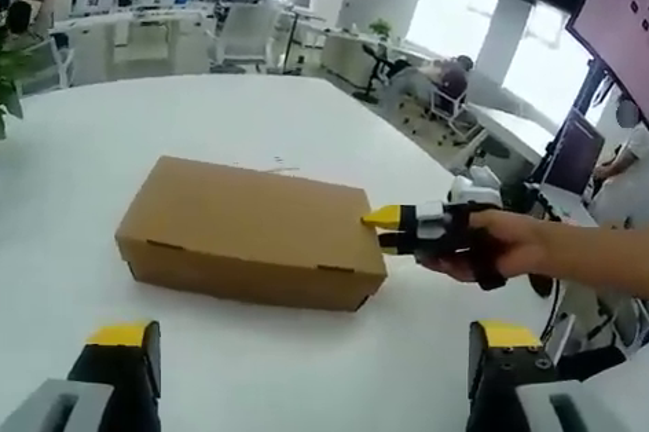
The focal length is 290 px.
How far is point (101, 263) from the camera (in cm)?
31.2
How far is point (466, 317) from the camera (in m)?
0.39
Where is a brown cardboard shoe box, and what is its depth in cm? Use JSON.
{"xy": [252, 234], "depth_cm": 30.9}
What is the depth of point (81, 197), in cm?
38.1
